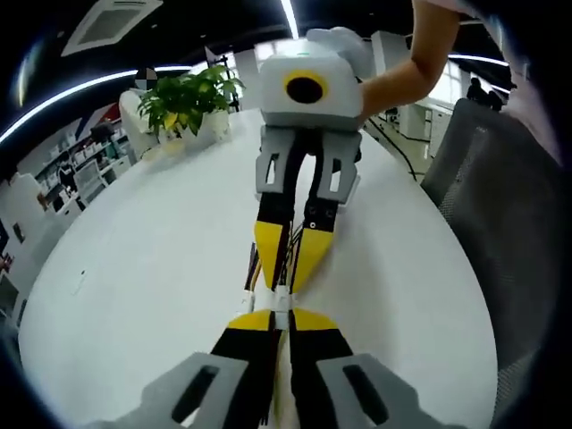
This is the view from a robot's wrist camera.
- the spot at pixel (200, 372) depth from viewpoint: 4.5 centimeters.
- estimated depth of the white JST connector seen at (281, 300): 12.3 centimeters.
- potted plant in frame: Yes.
- the spot at pixel (277, 264) distance from the spot at pixel (204, 170): 36.8 centimeters.
